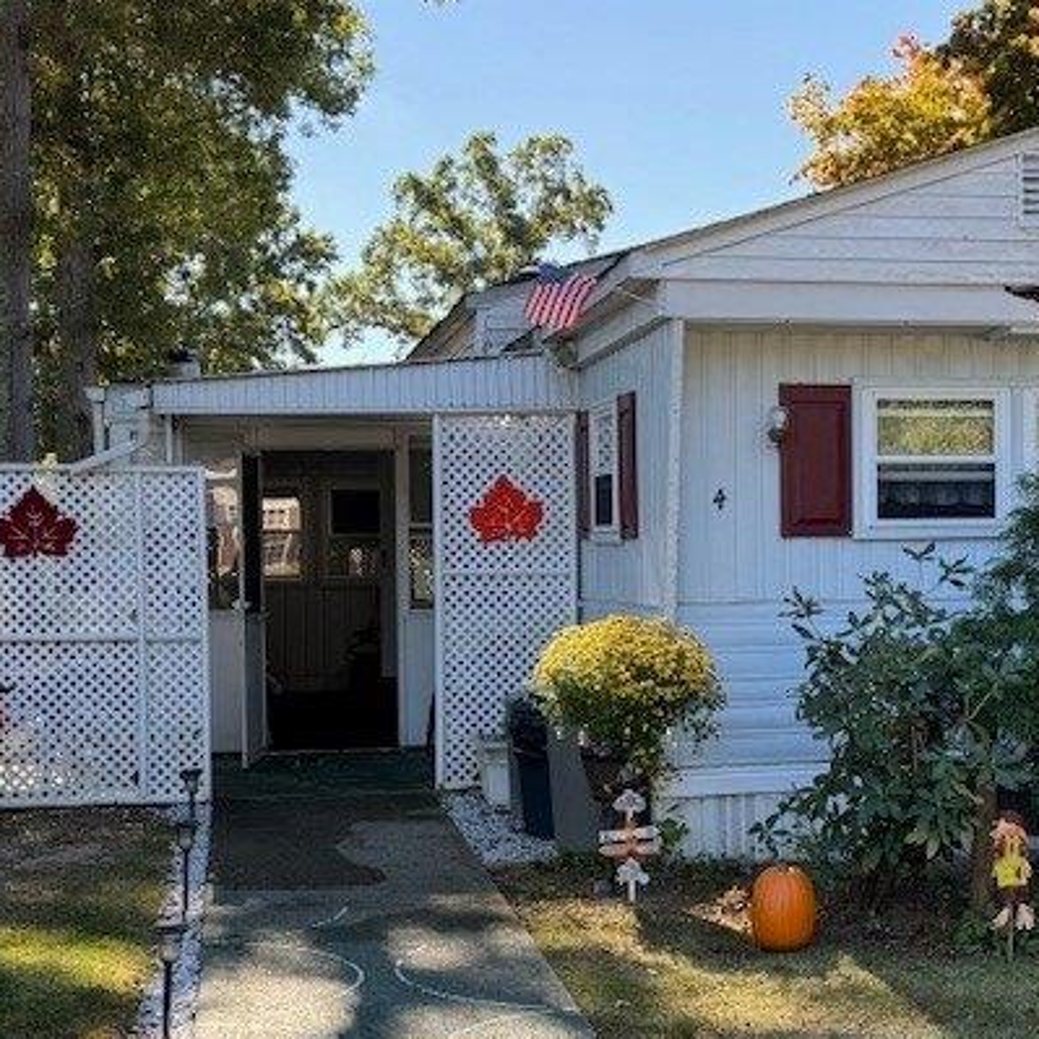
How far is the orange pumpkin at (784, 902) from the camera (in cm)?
658.6
